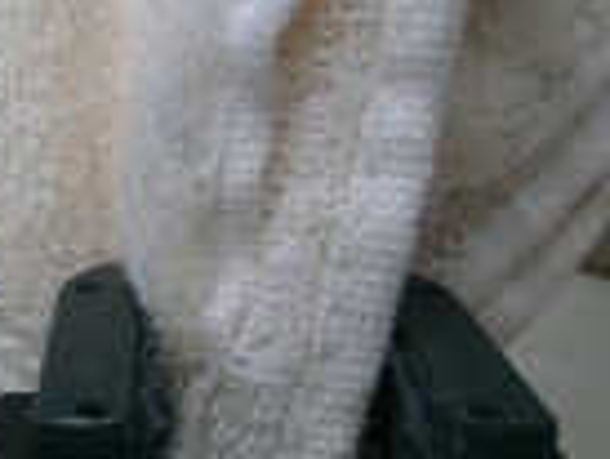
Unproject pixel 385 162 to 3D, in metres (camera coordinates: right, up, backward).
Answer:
(0.006, 0.005, -0.073)

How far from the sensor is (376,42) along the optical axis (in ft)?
0.254

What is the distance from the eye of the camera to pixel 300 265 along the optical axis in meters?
0.074

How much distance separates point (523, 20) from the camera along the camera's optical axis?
83 millimetres

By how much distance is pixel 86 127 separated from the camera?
0.087m

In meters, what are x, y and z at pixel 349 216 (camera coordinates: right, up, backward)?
(0.003, 0.001, -0.073)

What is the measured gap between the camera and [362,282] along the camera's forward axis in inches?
2.85

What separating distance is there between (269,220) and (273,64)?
1.3cm

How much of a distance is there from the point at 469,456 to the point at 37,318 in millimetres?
41

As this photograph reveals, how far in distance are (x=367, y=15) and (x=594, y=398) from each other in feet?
0.657

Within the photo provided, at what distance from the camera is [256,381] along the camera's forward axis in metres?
0.074

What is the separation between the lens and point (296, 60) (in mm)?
79

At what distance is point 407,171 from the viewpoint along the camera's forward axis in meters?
0.073

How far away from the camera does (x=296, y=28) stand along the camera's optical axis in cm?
8.0

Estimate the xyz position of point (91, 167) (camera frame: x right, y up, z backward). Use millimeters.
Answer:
(-19, 6, -86)
